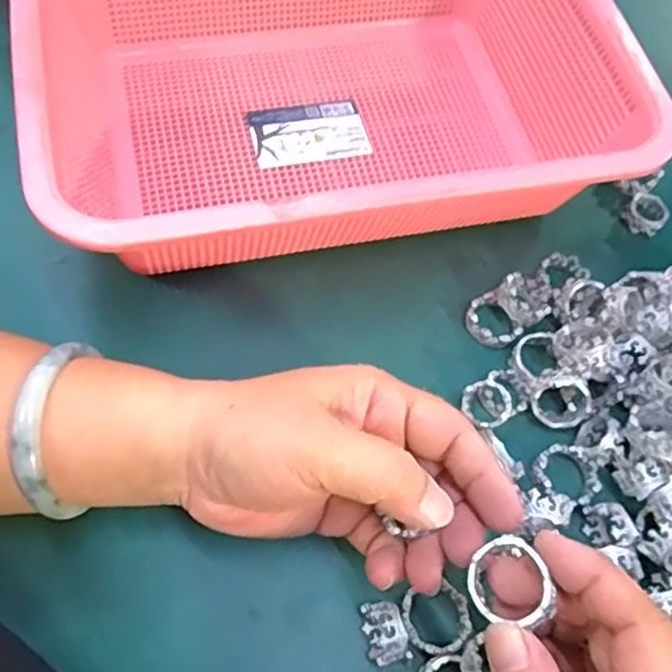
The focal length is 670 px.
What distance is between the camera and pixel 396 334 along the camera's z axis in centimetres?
34.6

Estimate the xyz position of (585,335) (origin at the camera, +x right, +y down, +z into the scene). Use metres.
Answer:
(0.122, -0.001, 0.337)

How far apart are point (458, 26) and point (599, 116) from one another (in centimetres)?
13.9

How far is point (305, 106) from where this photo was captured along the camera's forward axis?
401mm

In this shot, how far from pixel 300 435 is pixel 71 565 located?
0.128 meters

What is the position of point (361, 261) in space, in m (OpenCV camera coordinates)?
(0.013, -0.040, 0.360)

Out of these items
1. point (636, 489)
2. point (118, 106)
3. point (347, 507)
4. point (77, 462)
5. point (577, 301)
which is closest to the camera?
point (77, 462)

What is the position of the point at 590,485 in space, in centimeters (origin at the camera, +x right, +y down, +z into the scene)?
(11.7, 6.9, 31.9)

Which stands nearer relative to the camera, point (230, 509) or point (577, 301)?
point (230, 509)

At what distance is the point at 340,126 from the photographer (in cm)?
39.8

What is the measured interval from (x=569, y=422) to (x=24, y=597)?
25.2 cm

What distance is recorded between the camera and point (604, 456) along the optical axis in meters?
0.318

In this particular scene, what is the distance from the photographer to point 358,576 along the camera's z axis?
29.4cm

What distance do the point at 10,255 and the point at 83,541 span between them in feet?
0.501

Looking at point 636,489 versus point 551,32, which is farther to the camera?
point 551,32

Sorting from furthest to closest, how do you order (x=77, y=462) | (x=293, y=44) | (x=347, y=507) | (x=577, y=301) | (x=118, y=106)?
(x=293, y=44) → (x=118, y=106) → (x=577, y=301) → (x=347, y=507) → (x=77, y=462)

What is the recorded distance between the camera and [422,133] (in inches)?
16.10

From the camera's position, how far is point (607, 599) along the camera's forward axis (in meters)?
0.210

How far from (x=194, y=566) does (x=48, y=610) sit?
59 millimetres

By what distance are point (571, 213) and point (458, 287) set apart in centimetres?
9.0

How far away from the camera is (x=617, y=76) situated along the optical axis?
350 millimetres

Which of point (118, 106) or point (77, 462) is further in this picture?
point (118, 106)

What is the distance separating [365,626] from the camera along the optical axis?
11.23 inches
